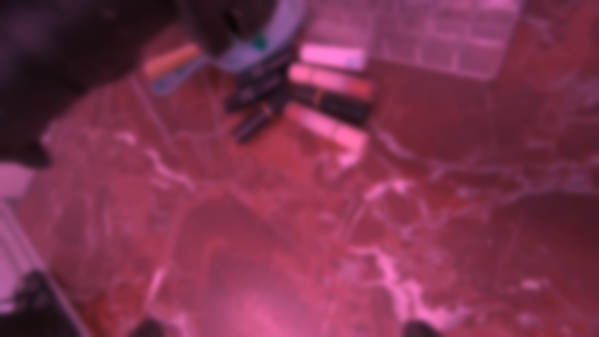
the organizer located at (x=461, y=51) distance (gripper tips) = 10 in
